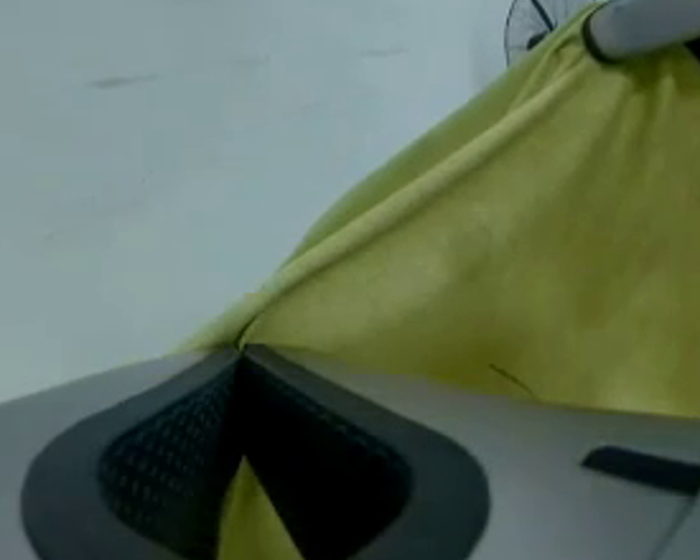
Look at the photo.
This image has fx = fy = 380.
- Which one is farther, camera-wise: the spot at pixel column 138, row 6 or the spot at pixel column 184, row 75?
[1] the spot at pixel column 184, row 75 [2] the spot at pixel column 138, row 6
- 1
